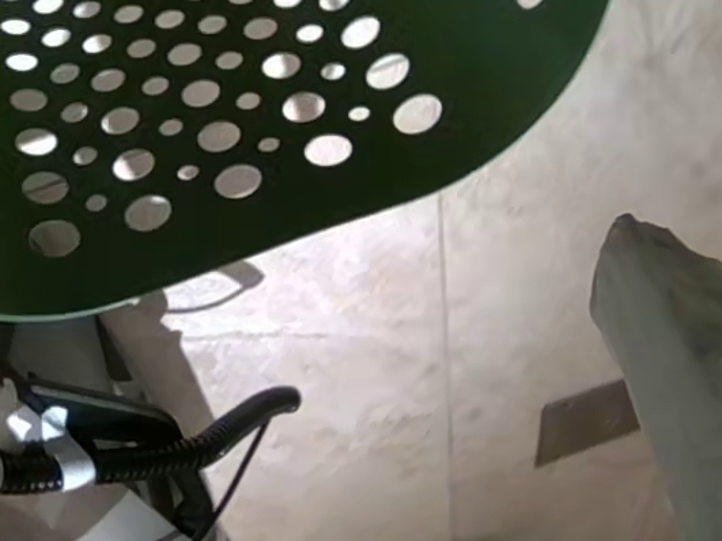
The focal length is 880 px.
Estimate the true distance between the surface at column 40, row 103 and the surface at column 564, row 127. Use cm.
55.7 centimeters
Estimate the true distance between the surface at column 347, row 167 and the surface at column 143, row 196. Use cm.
9.0 centimeters
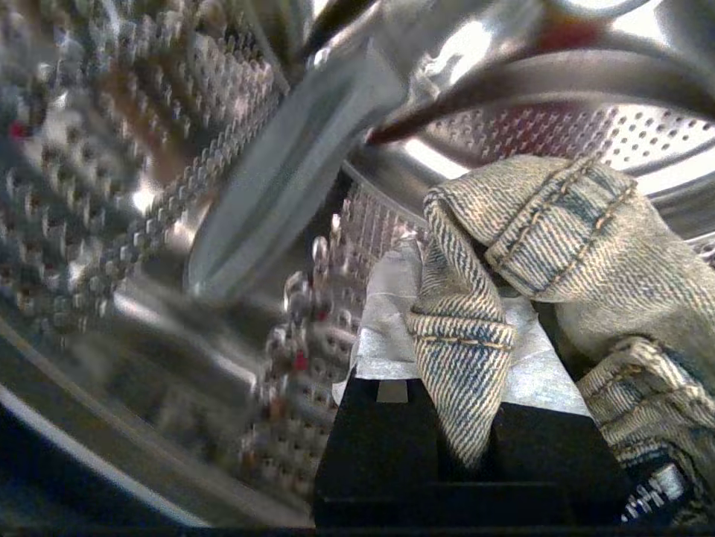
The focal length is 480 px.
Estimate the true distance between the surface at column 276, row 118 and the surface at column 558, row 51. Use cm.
29.7 centimeters
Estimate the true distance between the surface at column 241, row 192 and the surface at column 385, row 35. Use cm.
25.6 centimeters
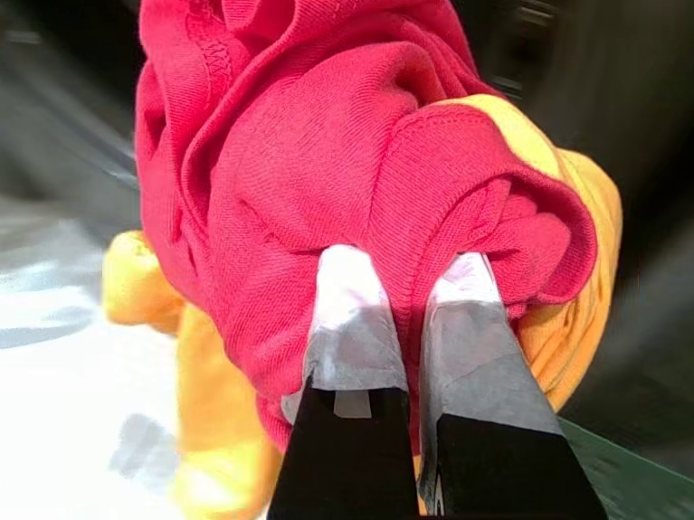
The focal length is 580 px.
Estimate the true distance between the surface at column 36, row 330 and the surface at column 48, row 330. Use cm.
1.7 centimeters
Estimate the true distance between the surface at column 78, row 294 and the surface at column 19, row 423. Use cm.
19.7 centimeters
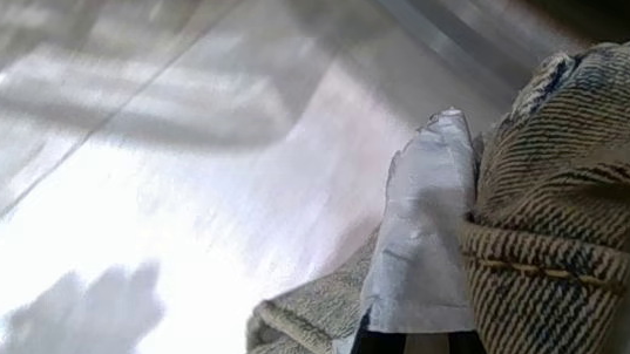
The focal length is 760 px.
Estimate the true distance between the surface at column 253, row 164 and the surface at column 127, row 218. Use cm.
14.3 centimeters
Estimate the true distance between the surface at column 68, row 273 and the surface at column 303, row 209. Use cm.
25.2 centimeters
